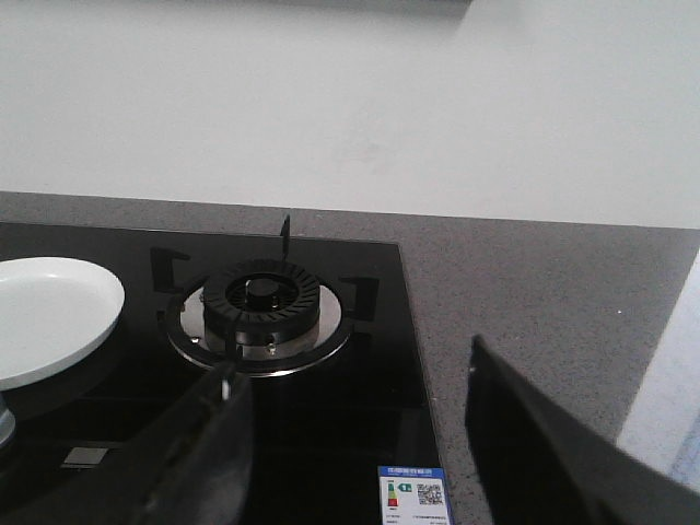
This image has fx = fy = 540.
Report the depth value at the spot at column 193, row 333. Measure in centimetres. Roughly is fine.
It's about 49 centimetres away.
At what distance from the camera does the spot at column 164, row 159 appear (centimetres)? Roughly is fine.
About 73 centimetres.
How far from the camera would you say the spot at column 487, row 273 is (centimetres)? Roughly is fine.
About 64 centimetres.
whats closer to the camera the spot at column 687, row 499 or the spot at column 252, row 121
The spot at column 687, row 499 is nearer.
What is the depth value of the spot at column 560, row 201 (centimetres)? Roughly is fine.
78 centimetres, roughly.
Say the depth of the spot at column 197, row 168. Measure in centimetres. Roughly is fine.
That's 74 centimetres.
